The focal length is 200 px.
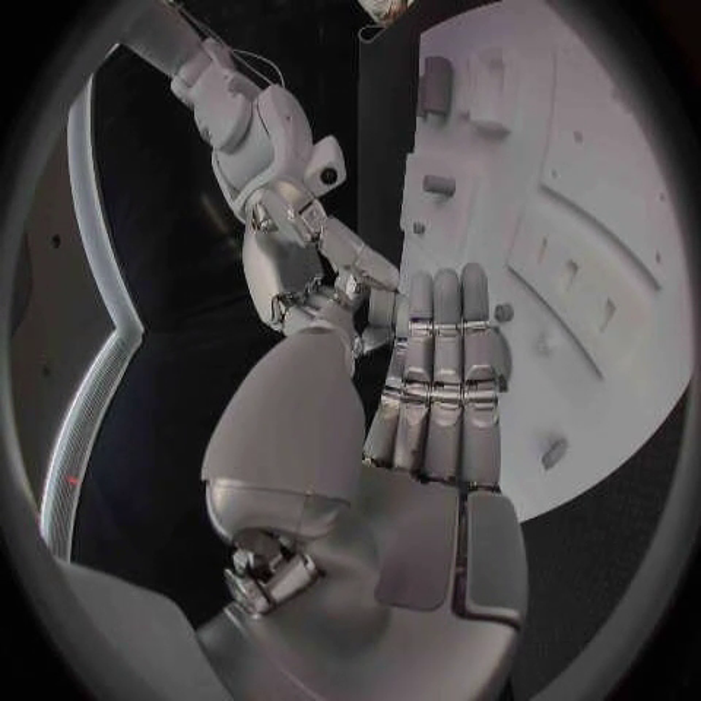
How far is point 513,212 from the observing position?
0.13 meters

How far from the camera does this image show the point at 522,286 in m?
0.14

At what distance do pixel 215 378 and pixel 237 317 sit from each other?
0.39 m

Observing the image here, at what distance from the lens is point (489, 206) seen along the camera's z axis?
15.1 centimetres

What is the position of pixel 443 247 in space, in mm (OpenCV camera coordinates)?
(112, -105, 226)

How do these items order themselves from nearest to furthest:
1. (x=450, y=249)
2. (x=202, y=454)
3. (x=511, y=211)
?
1. (x=511, y=211)
2. (x=450, y=249)
3. (x=202, y=454)

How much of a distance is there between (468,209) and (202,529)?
39.15 inches

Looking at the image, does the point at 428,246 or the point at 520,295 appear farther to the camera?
the point at 428,246

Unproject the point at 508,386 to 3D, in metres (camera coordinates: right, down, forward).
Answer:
(0.157, 0.029, 0.167)

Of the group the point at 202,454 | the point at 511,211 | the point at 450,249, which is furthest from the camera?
the point at 202,454

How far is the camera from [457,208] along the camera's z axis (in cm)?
18.4

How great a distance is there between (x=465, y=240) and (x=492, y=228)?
0.04 meters

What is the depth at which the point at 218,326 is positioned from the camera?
43.50 inches

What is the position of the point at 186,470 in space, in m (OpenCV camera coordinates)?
(-0.719, 0.411, 0.605)

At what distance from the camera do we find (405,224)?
0.974 ft

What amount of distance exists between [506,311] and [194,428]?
1.09 meters

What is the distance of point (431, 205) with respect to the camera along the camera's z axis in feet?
0.73

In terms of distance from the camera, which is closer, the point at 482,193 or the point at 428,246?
the point at 482,193

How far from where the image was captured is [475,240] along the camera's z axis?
182 millimetres

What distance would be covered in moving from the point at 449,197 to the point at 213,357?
47.10 inches

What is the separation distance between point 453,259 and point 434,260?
0.04m

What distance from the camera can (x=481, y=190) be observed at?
15.4 centimetres
